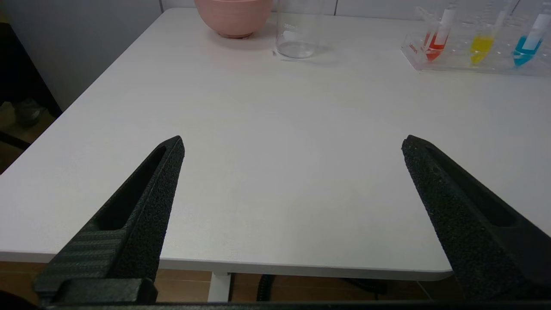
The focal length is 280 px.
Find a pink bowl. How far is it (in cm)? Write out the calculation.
Location: (236, 17)
Endpoints: (202, 18), (267, 18)
Size in the image = 267 − 202 = 65 px
Real size ≈ 11.4 cm
Distance from the camera = focal length × real size ÷ size in the image = 280 × 11.4 ÷ 65 = 49.1 cm
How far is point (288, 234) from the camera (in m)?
0.235
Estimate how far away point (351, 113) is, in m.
0.357
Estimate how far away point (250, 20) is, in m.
0.478
